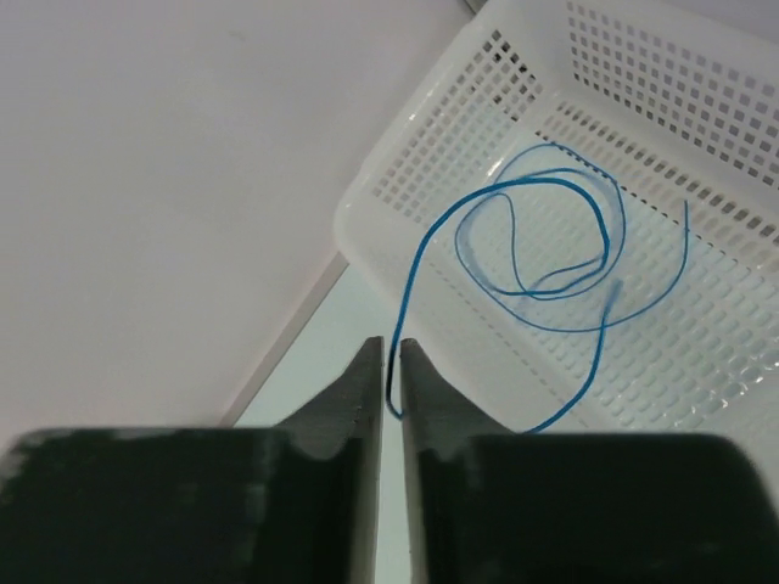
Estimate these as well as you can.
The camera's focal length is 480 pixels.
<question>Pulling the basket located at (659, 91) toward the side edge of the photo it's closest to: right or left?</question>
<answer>Right</answer>
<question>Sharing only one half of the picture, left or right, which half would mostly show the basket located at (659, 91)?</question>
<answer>Right</answer>
